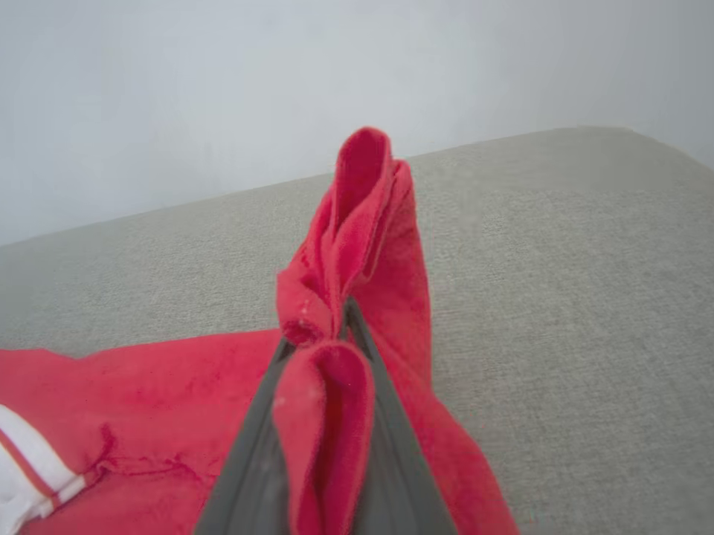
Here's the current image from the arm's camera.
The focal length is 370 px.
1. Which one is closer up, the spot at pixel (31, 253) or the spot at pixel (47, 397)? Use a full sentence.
In the depth comparison of the spot at pixel (31, 253) and the spot at pixel (47, 397), the closer one is the spot at pixel (47, 397).
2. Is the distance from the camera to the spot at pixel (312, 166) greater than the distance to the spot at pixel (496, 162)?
yes
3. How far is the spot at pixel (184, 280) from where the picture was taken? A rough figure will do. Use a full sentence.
The spot at pixel (184, 280) sits 262 mm from the camera.
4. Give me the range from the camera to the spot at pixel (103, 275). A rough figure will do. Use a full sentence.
The photo places the spot at pixel (103, 275) at a depth of 291 mm.
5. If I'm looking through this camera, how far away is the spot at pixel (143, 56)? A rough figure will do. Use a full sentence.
The spot at pixel (143, 56) has a depth from the camera of 467 mm.
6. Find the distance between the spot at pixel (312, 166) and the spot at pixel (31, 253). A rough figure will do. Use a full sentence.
The spot at pixel (31, 253) lies at a distance from the spot at pixel (312, 166) of about 370 mm.
